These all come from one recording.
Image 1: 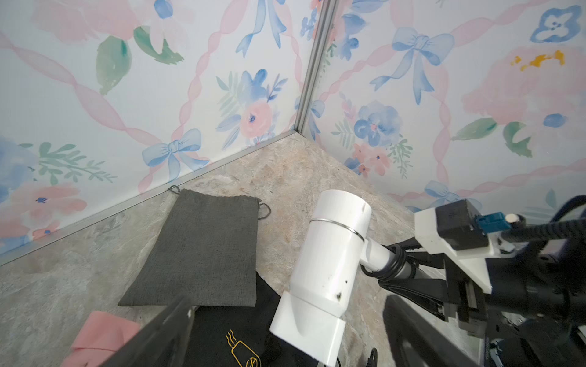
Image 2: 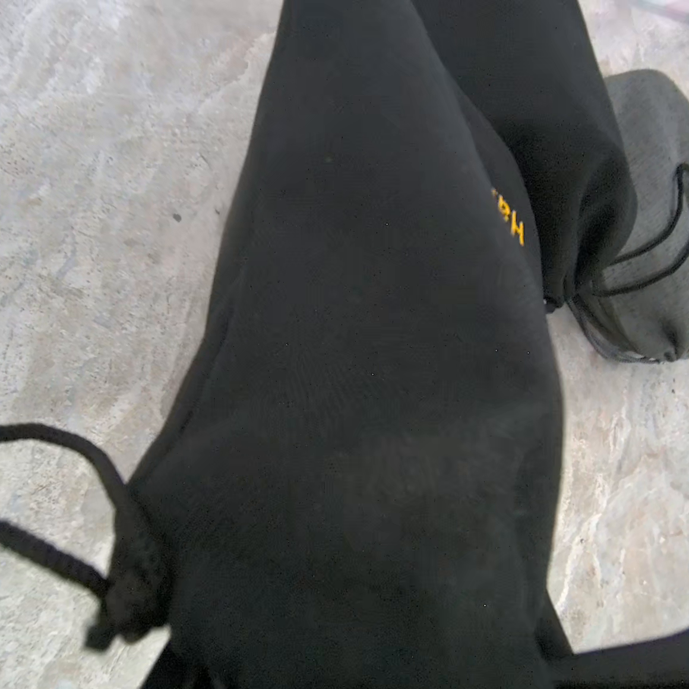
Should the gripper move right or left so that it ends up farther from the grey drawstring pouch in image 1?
right
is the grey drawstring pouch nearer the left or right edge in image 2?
right
